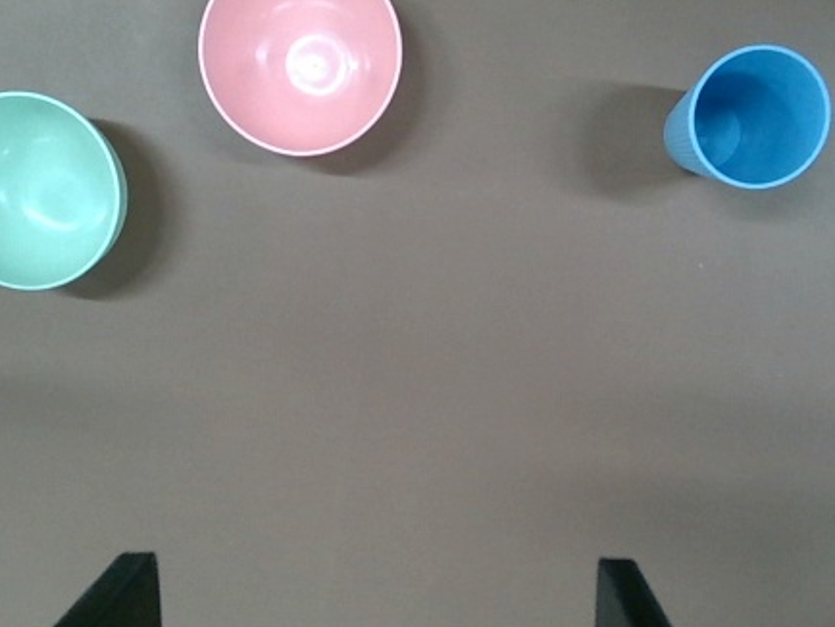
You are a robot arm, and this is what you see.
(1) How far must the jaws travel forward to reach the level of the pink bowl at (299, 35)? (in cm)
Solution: 38.2 centimetres
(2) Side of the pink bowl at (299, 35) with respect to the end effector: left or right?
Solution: left
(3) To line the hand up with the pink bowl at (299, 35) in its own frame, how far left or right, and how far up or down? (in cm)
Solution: 8.0 centimetres left, then 20.4 centimetres up
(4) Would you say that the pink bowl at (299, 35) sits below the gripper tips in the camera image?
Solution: no
